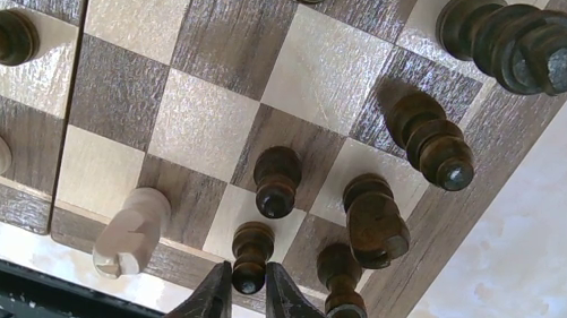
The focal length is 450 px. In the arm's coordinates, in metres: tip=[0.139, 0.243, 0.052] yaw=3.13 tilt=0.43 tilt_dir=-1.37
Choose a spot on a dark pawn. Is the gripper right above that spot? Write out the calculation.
Dark pawn: at (252, 246)
Where the gripper would land: (249, 273)
Gap right in the image ≈ 0.000 m
Gap up in the image ≈ 0.004 m
Image right, in the arm's axes = (cos(yaw), sin(yaw)) = (cos(3.13), sin(3.13)) = (-1.000, 0.012)
Image up, in the arm's axes = (-sin(yaw), cos(yaw)) = (-0.012, -1.000)
Move = gap right × image right + gap up × image up = 0.000 × (-1.000, 0.012) + 0.004 × (-0.012, -1.000) = (0.000, -0.004) m
New position = tip + move = (0.139, 0.243) + (0.000, -0.004) = (0.139, 0.239) m
Length of the move = √(0.000² + (-0.004)²) = 0.004 m
Lined up (within 0.02 m)? 0.004 < 0.02, so yes
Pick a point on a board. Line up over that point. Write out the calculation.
Board: at (226, 40)
Where the gripper would land: (249, 273)
Gap right in the image ≈ -0.009 m
Gap up in the image ≈ 0.072 m
Image right, in the arm's axes = (cos(yaw), sin(yaw)) = (cos(3.13), sin(3.13)) = (-1.000, 0.012)
Image up, in the arm's axes = (-sin(yaw), cos(yaw)) = (-0.012, -1.000)
Move = gap right × image right + gap up × image up = -0.009 × (-1.000, 0.012) + 0.072 × (-0.012, -1.000) = (0.008, -0.072) m
New position = tip + move = (0.139, 0.243) + (0.008, -0.072) = (0.147, 0.171) m
Length of the move = √(0.008² + (-0.072)²) = 0.072 m
Already lined up (within 0.02 m)? 0.072 ≥ 0.02, so no
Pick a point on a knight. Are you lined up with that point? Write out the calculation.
Knight: at (374, 221)
Where the gripper would land: (249, 273)
Gap right in the image ≈ 0.037 m
Gap up in the image ≈ 0.027 m
Image right, in the arm's axes = (cos(yaw), sin(yaw)) = (cos(3.13), sin(3.13)) = (-1.000, 0.012)
Image up, in the arm's axes = (-sin(yaw), cos(yaw)) = (-0.012, -1.000)
Move = gap right × image right + gap up × image up = 0.037 × (-1.000, 0.012) + 0.027 × (-0.012, -1.000) = (-0.037, -0.027) m
New position = tip + move = (0.139, 0.243) + (-0.037, -0.027) = (0.102, 0.216) m
Length of the move = √((-0.037)² + (-0.027)²) = 0.046 m
Lined up (within 0.02 m)? 0.046 ≥ 0.02, so no
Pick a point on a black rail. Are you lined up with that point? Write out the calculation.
Black rail: at (13, 291)
Where the gripper would land: (249, 273)
Gap right in the image ≈ -0.125 m
Gap up in the image ≈ -0.052 m
Image right, in the arm's axes = (cos(yaw), sin(yaw)) = (cos(3.13), sin(3.13)) = (-1.000, 0.012)
Image up, in the arm's axes = (-sin(yaw), cos(yaw)) = (-0.012, -1.000)
Move = gap right × image right + gap up × image up = -0.125 × (-1.000, 0.012) + (-0.052) × (-0.012, -1.000) = (0.126, 0.050) m
New position = tip + move = (0.139, 0.243) + (0.126, 0.050) = (0.265, 0.293) m
Length of the move = √(0.126² + 0.050²) = 0.136 m
Lined up (within 0.02 m)? 0.136 ≥ 0.02, so no
